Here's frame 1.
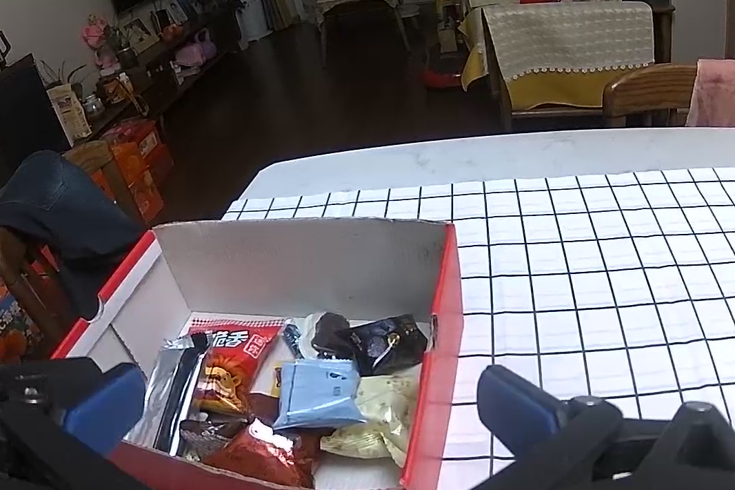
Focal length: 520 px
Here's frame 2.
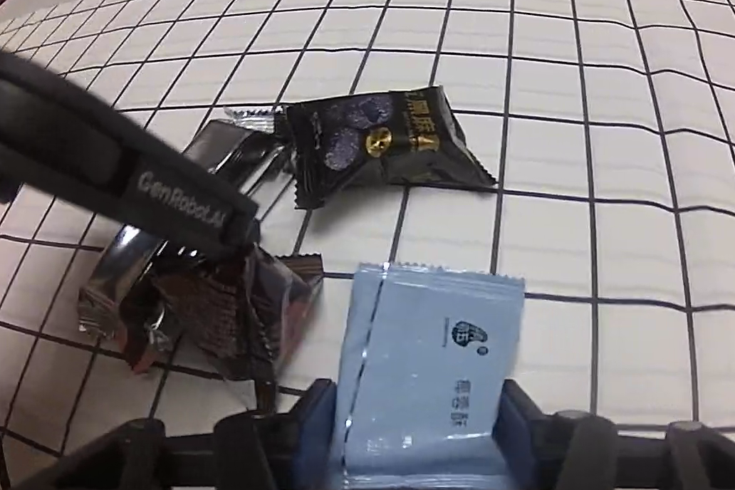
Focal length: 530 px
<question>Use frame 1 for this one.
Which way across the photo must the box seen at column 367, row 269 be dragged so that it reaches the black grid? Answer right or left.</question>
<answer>right</answer>
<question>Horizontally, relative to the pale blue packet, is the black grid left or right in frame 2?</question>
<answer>right</answer>
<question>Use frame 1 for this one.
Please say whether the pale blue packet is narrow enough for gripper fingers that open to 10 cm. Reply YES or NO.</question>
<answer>YES</answer>
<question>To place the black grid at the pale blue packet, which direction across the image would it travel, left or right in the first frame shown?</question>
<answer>left</answer>
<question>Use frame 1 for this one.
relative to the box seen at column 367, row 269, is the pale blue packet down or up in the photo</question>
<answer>down</answer>
